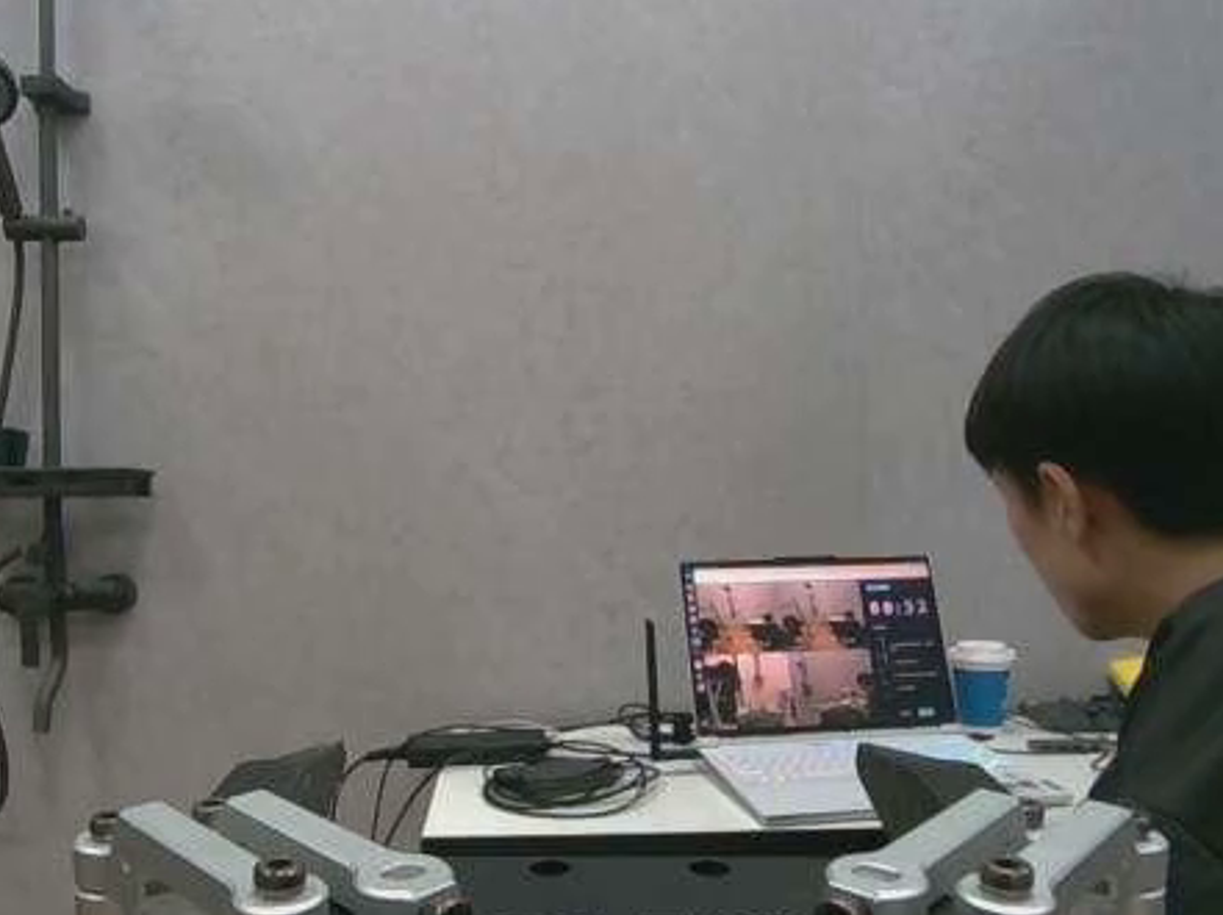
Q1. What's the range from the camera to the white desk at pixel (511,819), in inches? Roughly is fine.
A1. about 45 in

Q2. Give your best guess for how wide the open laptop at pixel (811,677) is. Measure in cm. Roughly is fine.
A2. about 34 cm

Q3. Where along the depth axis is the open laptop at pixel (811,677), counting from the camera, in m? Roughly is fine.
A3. about 1.37 m

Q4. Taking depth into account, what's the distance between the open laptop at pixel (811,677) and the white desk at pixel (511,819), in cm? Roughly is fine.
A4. about 45 cm

